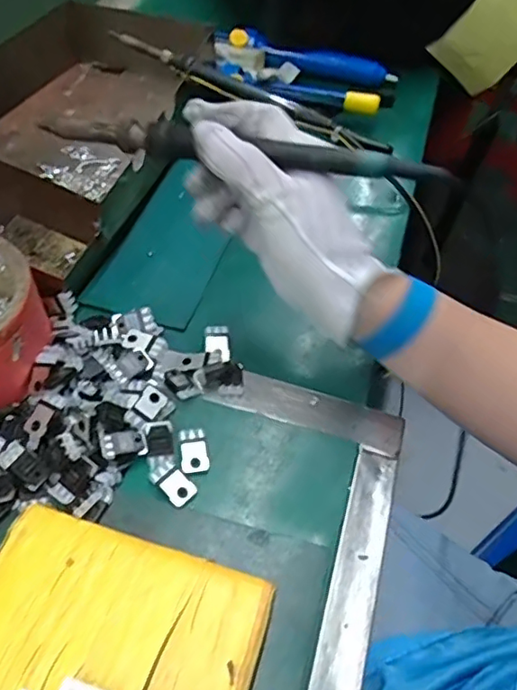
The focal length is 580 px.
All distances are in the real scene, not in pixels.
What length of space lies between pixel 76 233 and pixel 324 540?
27.9cm

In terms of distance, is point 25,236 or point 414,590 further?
point 414,590

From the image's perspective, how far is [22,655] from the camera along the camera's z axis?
0.264m

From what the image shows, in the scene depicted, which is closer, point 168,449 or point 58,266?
point 168,449

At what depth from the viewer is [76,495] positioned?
0.319m

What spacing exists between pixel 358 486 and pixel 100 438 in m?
0.156

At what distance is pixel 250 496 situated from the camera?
1.115 ft

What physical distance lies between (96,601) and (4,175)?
0.296 meters

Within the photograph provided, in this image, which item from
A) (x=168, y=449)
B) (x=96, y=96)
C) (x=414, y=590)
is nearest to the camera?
(x=168, y=449)

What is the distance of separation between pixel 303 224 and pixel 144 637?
0.220 metres

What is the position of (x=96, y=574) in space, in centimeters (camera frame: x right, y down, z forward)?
(-8.2, 11.6, 29.1)

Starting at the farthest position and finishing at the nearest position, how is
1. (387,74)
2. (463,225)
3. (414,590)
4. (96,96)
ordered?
(463,225) > (387,74) > (96,96) > (414,590)

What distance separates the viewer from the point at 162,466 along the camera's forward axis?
341mm

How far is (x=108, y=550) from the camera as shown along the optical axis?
0.300 meters

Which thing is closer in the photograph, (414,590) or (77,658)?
(77,658)

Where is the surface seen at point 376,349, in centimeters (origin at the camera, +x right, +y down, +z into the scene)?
(7.3, 0.3, 35.9)

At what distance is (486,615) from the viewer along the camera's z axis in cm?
46.4

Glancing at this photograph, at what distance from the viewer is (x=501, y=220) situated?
1675mm

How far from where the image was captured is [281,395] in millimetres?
377

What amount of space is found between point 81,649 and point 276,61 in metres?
0.608

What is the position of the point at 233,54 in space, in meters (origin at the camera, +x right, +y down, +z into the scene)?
(-0.026, -0.303, 0.611)

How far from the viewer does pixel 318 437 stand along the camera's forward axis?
36.1 centimetres

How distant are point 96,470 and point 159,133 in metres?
0.195
